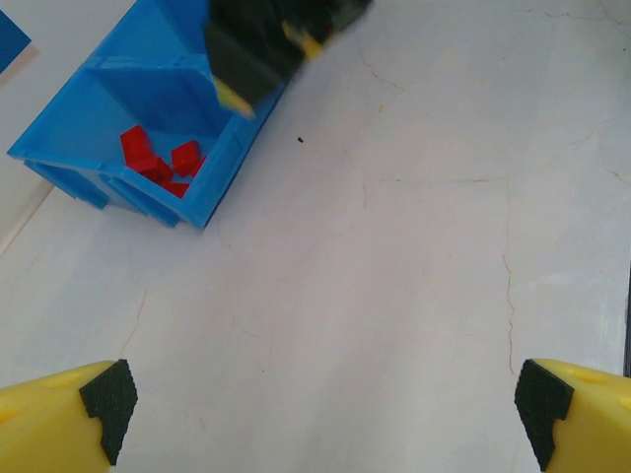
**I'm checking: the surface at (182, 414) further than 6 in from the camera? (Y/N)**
Y

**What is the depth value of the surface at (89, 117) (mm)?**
494 mm

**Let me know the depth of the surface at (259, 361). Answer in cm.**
34 cm

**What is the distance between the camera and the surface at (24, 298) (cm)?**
48 cm

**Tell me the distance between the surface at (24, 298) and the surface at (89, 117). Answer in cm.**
24 cm

